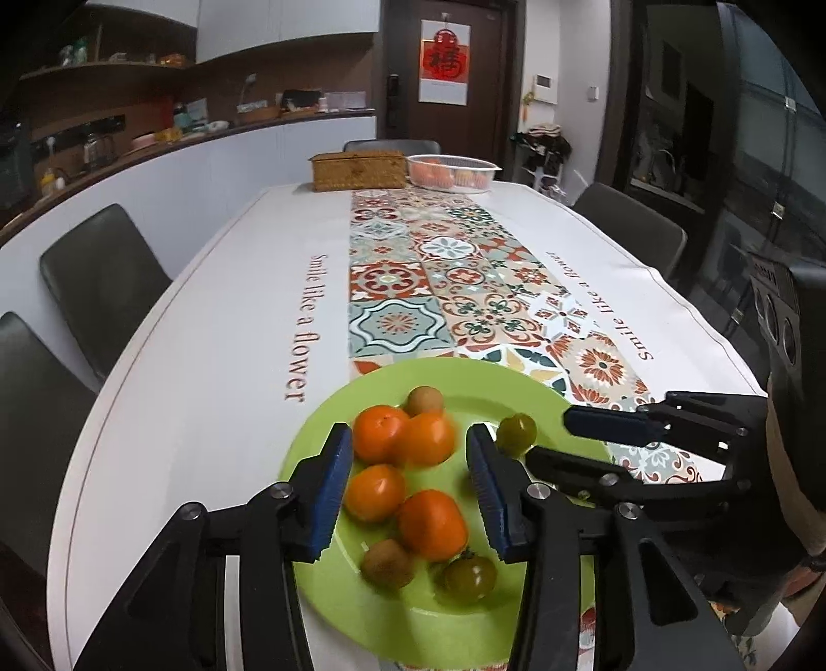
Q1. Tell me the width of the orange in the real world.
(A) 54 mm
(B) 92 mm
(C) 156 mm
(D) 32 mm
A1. (D) 32 mm

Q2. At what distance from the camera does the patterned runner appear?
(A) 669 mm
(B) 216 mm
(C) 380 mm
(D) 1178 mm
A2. (C) 380 mm

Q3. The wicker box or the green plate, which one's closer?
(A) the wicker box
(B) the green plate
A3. (B) the green plate

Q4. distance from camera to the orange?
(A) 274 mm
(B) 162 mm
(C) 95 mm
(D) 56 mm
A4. (B) 162 mm

